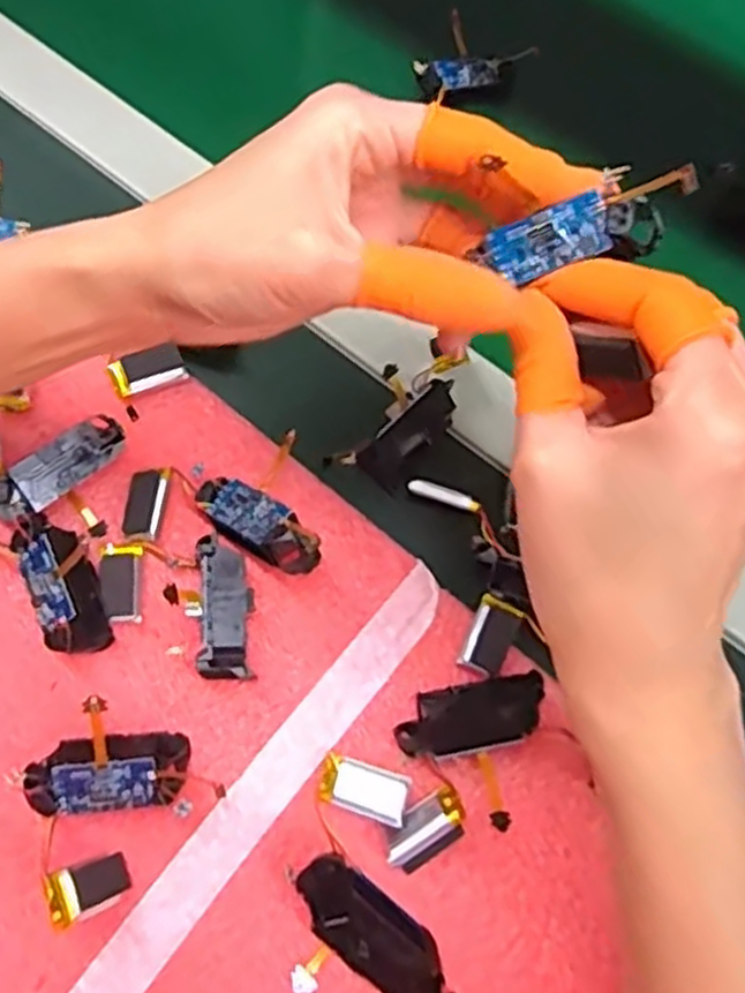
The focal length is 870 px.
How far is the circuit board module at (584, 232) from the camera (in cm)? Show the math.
Edge pixels: (468, 253), (692, 193)
Actual span ≈ 6.5 cm
Apparent span = sqrt((692 - 468)^2 + (253 - 193)^2) = 232 px
Depth = focal length * actual span / apparent span = 870 * 6.5 / 232 = 24.4 cm
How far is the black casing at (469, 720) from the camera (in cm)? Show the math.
Edge pixels: (394, 732), (544, 698)
Actual span ≈ 5.7 cm
Apparent span = sqrt((544 - 394)^2 + (732 - 698)^2) = 154 px
Depth = focal length * actual span / apparent span = 870 * 5.7 / 154 = 32.2 cm
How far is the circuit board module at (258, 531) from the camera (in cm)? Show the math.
Edge pixels: (199, 487), (319, 561)
Actual span ≈ 5.4 cm
Apparent span = sqrt((319 - 199)^2 + (561 - 487)^2) = 141 px
Depth = focal length * actual span / apparent span = 870 * 5.4 / 141 = 33.3 cm
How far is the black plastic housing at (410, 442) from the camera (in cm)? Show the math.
Edge pixels: (363, 472), (452, 383)
Actual span ≈ 5.5 cm
Apparent span = sqrt((452 - 363)^2 + (472 - 383)^2) = 126 px
Depth = focal length * actual span / apparent span = 870 * 5.5 / 126 = 38.0 cm
